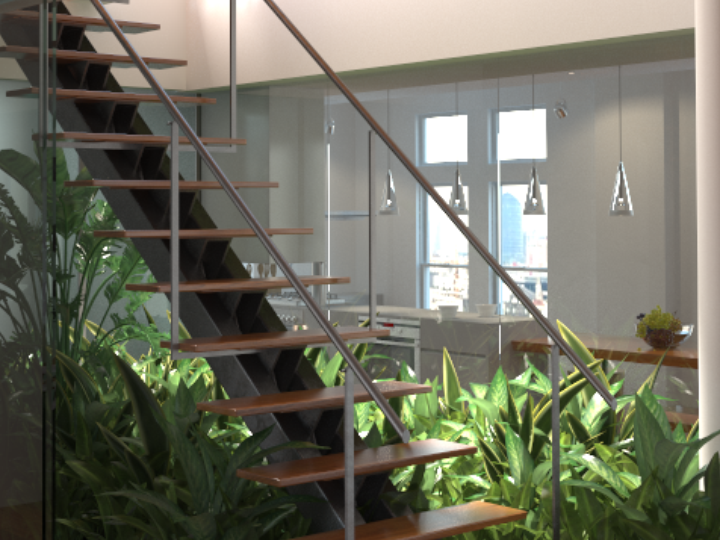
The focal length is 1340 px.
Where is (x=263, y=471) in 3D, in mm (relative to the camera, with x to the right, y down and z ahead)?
(-268, 558, 3786)

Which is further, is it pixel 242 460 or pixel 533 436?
pixel 533 436

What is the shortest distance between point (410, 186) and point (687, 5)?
6.00 ft

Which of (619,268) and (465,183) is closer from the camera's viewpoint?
(619,268)

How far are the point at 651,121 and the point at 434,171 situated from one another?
1256 millimetres

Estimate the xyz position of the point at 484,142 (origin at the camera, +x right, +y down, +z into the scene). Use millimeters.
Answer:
(568, -580, 6091)

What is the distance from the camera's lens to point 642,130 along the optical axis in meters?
5.43

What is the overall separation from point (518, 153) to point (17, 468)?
106 inches

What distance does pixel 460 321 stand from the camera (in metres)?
6.25

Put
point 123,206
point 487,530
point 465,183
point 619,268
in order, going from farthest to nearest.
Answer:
1. point 465,183
2. point 619,268
3. point 123,206
4. point 487,530

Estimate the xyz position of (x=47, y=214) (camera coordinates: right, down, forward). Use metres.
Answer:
(-0.97, -0.18, 4.17)

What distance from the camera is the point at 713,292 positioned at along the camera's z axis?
13.4 feet

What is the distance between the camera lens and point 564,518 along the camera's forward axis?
4213mm

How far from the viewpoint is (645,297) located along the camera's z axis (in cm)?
546

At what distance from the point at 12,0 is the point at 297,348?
1.44m

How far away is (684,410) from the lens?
5.34 metres

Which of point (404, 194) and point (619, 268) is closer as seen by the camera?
point (619, 268)

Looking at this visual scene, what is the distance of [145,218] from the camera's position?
15.1 ft

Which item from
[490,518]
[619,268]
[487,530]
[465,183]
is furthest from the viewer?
[465,183]

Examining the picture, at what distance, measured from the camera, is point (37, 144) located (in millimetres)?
4135

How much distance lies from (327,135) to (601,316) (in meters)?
1.97

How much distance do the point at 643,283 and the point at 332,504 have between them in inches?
81.8

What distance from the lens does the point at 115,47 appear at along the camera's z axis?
289 inches
